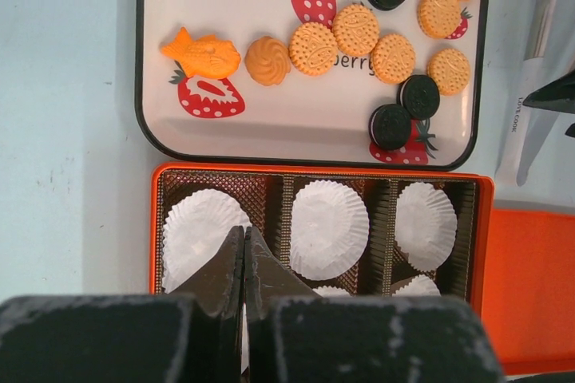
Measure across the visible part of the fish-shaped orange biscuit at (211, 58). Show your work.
Actual size ≈ 6.2 cm
Endpoints: (164, 46), (238, 66)
Size in the image = √((238 - 164)² + (66 - 46)²) = 77 px
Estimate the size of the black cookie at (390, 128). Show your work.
Actual size ≈ 4.4 cm
Endpoints: (390, 104), (390, 149)
Size in the image = 149 - 104 = 45 px
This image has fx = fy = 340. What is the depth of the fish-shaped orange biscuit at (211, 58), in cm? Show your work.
Depth = focal length · actual size / size in the image = 340 · 6.2 / 77 = 27.4 cm
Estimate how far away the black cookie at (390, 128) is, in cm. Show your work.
Depth = focal length · actual size / size in the image = 340 · 4.4 / 45 = 33.2 cm
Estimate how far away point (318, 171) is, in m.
0.282
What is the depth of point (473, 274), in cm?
34.5
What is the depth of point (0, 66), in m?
0.255
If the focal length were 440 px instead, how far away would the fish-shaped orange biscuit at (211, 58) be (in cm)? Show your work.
Depth = focal length · actual size / size in the image = 440 · 6.2 / 77 = 35.4 cm
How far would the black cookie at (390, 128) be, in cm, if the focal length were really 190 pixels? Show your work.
Depth = focal length · actual size / size in the image = 190 · 4.4 / 45 = 18.6 cm
